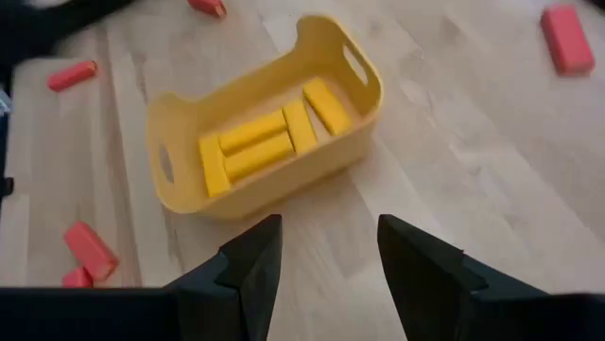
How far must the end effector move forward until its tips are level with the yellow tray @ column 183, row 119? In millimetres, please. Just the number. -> 223
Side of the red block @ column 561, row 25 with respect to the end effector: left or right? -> right
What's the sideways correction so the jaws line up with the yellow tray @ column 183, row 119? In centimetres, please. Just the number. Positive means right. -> -13.7
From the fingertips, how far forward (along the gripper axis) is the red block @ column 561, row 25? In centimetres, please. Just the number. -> 22.4
